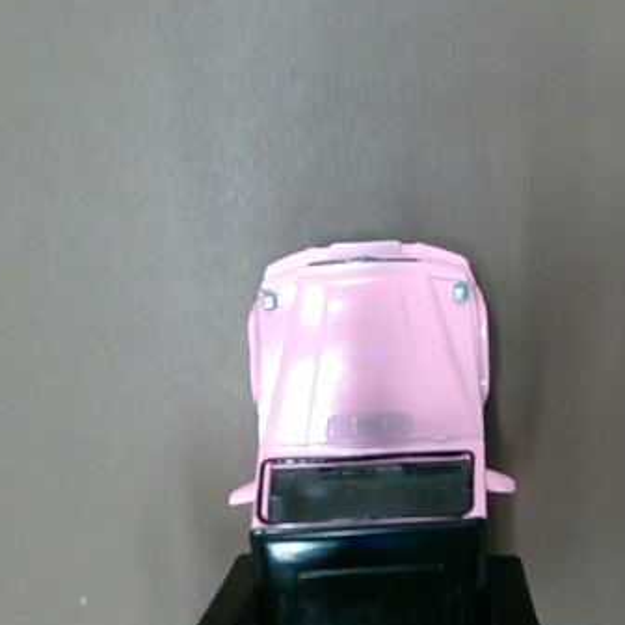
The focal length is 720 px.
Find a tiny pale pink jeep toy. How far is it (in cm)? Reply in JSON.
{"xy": [365, 330], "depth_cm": 14.6}
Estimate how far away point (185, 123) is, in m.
0.169
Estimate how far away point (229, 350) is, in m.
0.174
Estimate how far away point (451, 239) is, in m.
0.172
